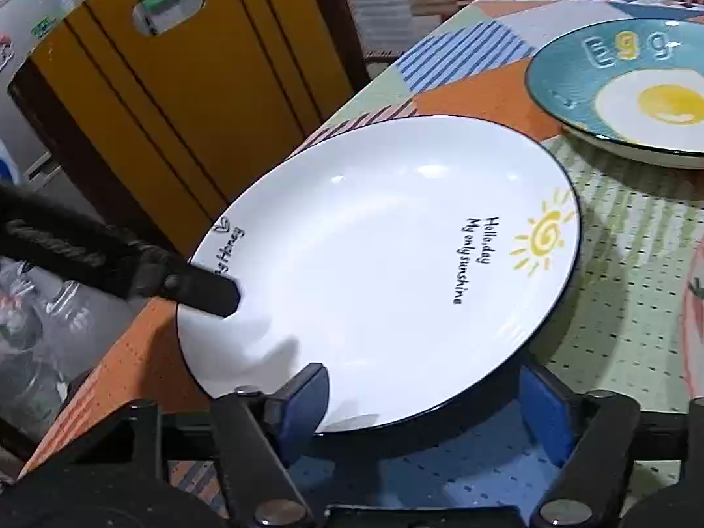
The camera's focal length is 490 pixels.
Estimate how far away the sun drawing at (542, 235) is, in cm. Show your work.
Real span ≈ 4.0 cm
Endpoints: (523, 267), (570, 192)
Span in pixels = √((570 − 523)² + (267 − 192)²) = 89 px
Distance from the camera = focal length × real span ÷ span in pixels = 490 × 4.0 ÷ 89 = 22.0 cm
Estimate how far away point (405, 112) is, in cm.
36.9
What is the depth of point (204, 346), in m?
0.21
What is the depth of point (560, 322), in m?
0.20
